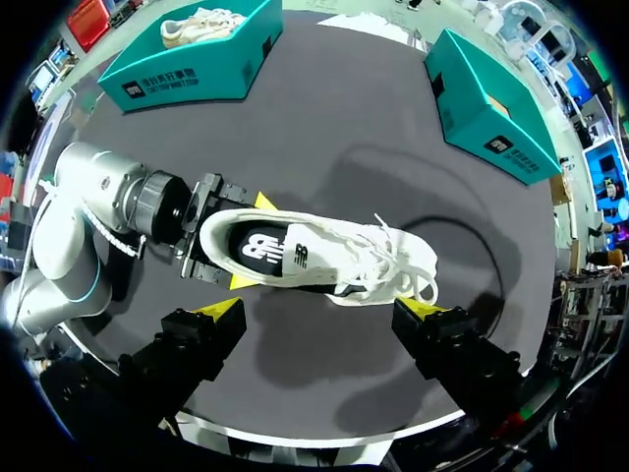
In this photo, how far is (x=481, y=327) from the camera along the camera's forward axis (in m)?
0.293

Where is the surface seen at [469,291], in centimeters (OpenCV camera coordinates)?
(28.1, 12.2, 30.1)

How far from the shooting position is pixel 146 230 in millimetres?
142

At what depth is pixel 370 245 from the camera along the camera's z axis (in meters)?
0.204

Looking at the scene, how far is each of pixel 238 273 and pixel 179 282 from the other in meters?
0.161

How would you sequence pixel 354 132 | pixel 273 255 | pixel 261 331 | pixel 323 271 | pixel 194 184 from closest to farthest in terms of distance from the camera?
1. pixel 323 271
2. pixel 273 255
3. pixel 261 331
4. pixel 194 184
5. pixel 354 132

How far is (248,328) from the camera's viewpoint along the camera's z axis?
263mm

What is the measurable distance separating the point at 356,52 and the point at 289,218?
456 millimetres

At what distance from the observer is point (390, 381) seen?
26.6 cm

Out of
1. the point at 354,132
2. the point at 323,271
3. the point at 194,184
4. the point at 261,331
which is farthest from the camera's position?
the point at 354,132

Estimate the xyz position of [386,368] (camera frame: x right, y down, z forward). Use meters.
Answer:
(0.111, 0.232, 0.269)

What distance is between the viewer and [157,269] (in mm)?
260

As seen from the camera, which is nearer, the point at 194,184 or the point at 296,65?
the point at 194,184

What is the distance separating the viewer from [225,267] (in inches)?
7.19

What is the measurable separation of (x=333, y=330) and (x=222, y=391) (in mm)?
226

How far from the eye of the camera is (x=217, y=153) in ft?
0.975

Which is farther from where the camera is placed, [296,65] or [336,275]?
[296,65]

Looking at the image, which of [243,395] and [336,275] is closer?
[336,275]

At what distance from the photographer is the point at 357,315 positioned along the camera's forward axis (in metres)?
0.280

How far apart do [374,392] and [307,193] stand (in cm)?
35.2

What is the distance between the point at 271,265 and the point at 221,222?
8.8 centimetres

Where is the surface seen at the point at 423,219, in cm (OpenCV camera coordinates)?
(17.0, -1.1, 31.0)

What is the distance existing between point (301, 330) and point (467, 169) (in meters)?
0.429
